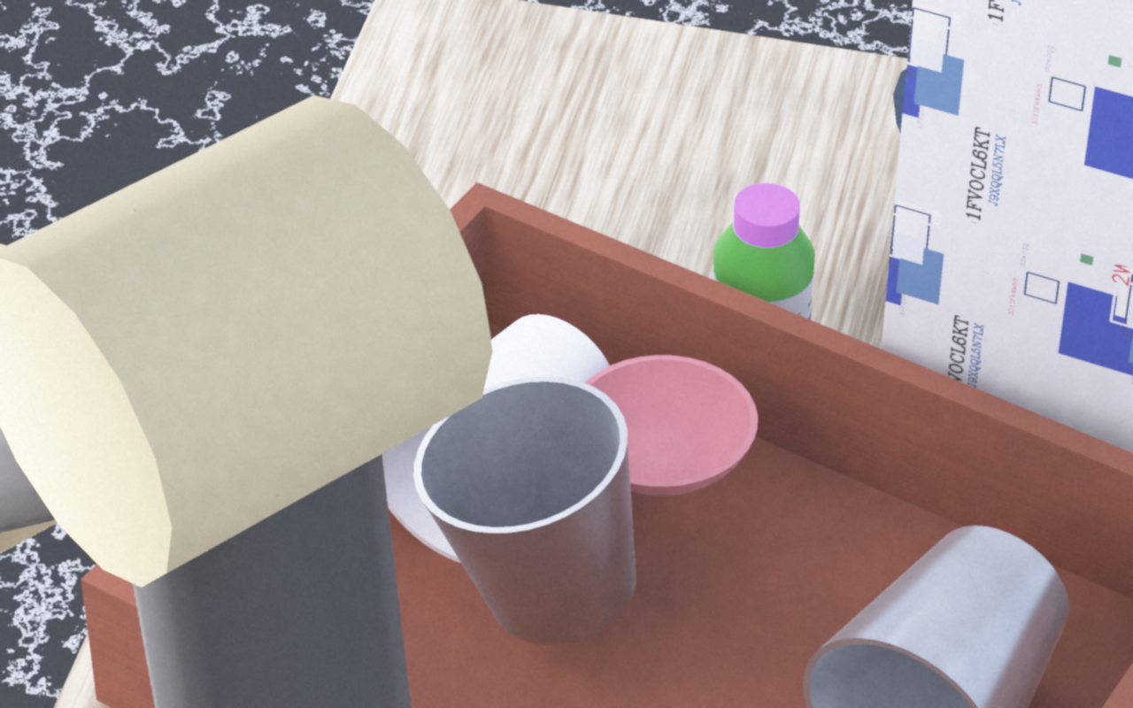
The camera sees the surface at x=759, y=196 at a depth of 1.61 m.
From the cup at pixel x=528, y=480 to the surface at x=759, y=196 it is 0.19 m.
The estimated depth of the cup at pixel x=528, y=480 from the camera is 1.51 m.
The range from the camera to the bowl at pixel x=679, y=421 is 1.57 m.
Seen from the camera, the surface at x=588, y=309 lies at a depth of 1.64 m.
